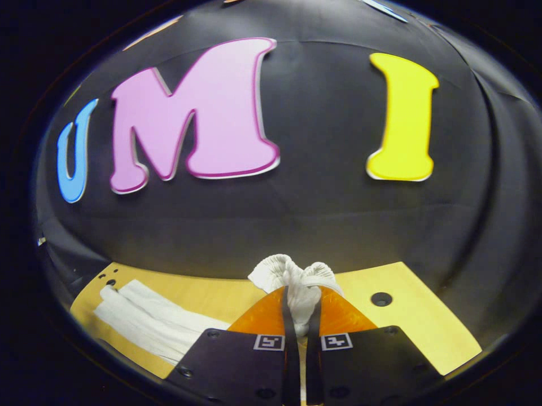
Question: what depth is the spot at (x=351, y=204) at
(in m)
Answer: 0.34m

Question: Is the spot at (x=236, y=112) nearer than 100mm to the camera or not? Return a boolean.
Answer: false

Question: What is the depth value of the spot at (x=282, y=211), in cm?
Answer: 35cm

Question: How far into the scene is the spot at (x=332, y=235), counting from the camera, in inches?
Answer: 15in

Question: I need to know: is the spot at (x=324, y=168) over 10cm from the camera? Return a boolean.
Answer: true

